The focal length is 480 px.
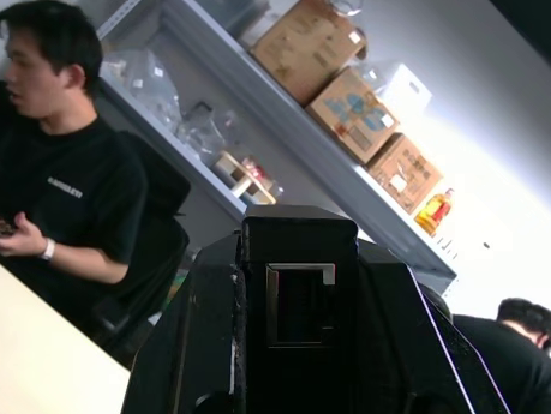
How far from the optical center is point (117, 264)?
3.642 feet

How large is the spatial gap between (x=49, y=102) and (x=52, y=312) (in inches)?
20.93

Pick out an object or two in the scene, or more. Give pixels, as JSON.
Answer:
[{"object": "box", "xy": [353, 117]}]

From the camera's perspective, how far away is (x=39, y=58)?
93.7 centimetres

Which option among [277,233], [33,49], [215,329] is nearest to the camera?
[215,329]

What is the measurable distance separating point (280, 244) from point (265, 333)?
0.016 metres

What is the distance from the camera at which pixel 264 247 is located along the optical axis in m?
0.085

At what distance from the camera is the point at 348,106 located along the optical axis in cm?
170.3

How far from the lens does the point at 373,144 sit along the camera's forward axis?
1.720 metres

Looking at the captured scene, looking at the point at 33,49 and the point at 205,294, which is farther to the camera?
the point at 33,49

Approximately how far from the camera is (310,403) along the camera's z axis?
3.19 inches

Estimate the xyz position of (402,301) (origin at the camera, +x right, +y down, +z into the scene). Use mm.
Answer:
(19, 15, 73)

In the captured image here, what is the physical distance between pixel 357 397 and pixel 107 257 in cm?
110.0

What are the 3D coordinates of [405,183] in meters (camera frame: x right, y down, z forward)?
(0.472, -0.087, 1.773)

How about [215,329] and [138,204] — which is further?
[138,204]

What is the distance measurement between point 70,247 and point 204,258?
1068mm

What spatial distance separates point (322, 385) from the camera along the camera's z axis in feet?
0.267

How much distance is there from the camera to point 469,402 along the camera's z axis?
60 millimetres
